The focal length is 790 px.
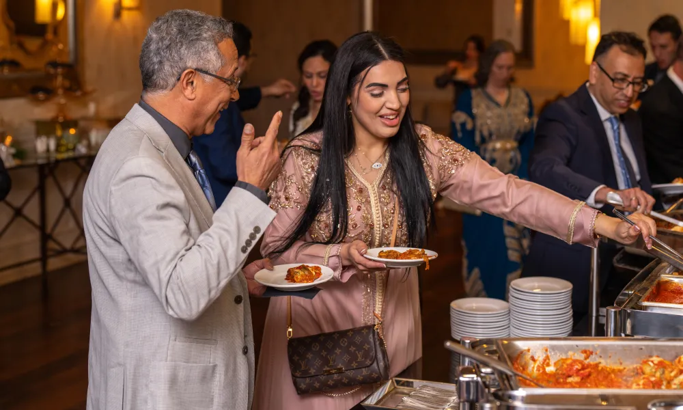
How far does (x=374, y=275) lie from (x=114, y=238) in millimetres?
880

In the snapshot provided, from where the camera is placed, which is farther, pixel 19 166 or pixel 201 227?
pixel 19 166

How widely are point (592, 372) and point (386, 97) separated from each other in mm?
904

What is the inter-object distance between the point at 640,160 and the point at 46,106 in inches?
187

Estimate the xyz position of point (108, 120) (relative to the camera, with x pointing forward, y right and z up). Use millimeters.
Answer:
(6664, -1971, 715)

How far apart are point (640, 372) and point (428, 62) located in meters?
11.1

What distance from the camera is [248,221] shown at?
4.71 feet

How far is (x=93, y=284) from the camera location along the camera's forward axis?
1.58m

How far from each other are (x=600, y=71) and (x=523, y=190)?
98cm

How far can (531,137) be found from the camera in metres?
4.89

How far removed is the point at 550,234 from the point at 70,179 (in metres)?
5.21

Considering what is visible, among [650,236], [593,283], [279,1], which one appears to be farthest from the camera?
[279,1]

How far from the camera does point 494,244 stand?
15.1 feet

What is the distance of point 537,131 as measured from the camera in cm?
300

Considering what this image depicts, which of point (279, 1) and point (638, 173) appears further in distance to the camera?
point (279, 1)

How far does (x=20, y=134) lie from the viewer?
5.93 metres

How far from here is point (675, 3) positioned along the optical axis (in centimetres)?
570

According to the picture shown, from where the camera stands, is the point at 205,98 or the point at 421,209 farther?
the point at 421,209

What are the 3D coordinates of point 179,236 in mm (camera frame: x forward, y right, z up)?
(1368, -281, -55)

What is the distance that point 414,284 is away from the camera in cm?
230

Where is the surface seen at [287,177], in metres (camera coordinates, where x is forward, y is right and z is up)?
(2.16, -0.15, 0.08)

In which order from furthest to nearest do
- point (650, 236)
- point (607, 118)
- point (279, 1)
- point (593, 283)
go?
point (279, 1), point (607, 118), point (593, 283), point (650, 236)

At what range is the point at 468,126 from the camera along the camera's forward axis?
4785 mm
